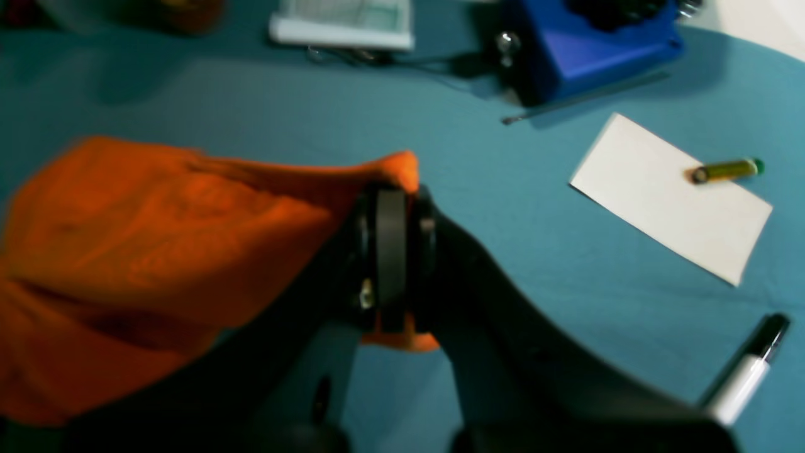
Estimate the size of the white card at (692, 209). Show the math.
Actual span ≈ 14.1 cm
Edge pixels: (591, 149), (753, 246)
Span in the image = √((753 − 591)² + (246 − 149)²) = 189 px
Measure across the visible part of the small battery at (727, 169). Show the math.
Actual span ≈ 5.3 cm
Edge pixels: (691, 175), (763, 165)
Span in the image = √((763 − 691)² + (175 − 165)²) = 73 px
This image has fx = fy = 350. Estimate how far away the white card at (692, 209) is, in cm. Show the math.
Depth = focal length × actual span / span in the image = 350 × 14.1 / 189 = 26.1 cm
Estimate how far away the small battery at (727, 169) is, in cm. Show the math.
Depth = focal length × actual span / span in the image = 350 × 5.3 / 73 = 25.4 cm
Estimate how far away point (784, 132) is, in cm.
27.9
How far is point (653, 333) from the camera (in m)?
0.248
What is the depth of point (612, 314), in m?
0.251
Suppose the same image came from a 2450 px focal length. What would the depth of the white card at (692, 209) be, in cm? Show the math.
Depth = focal length × actual span / span in the image = 2450 × 14.1 / 189 = 182.8 cm
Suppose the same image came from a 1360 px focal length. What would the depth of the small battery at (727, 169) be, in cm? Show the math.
Depth = focal length × actual span / span in the image = 1360 × 5.3 / 73 = 98.7 cm
